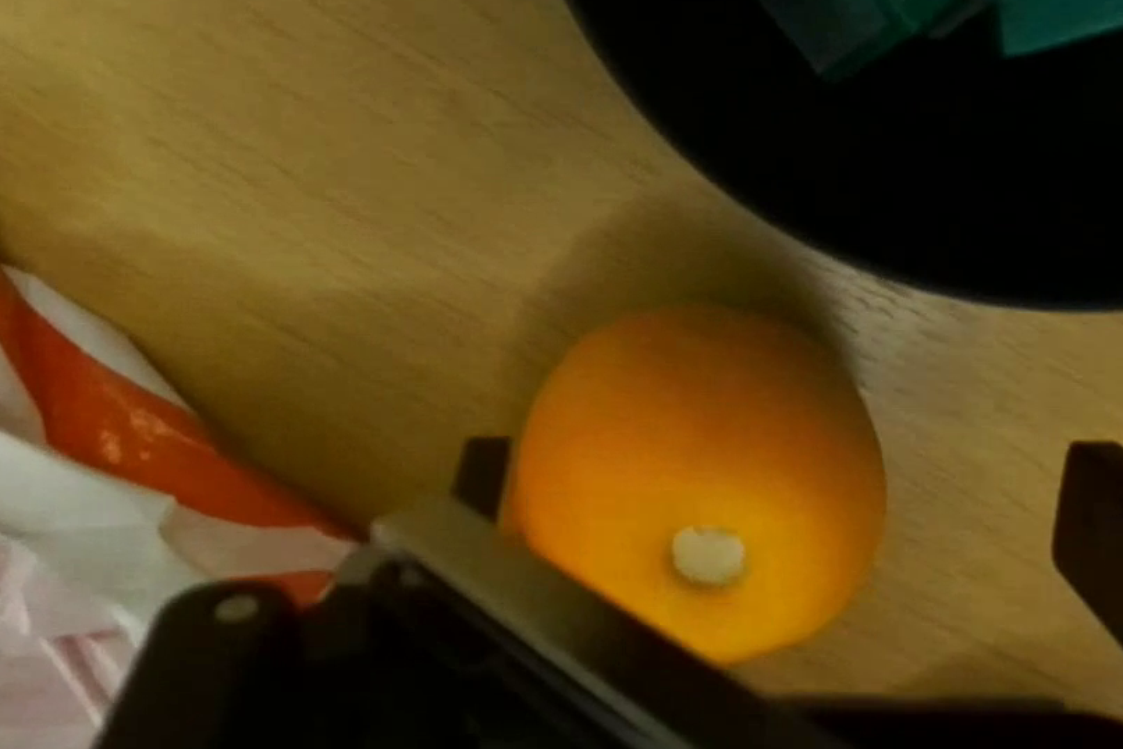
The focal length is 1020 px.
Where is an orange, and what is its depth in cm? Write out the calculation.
Location: (695, 496)
Edges: (553, 373), (868, 566)
Apparent span = √((868 − 553)² + (566 − 373)²) = 369 px
True span ≈ 6.9 cm
Distance from the camera = focal length × true span ÷ apparent span = 1020 × 6.9 ÷ 369 = 19.1 cm
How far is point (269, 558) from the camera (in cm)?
23.3
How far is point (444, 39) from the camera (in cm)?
21.7
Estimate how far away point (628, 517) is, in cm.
17.8
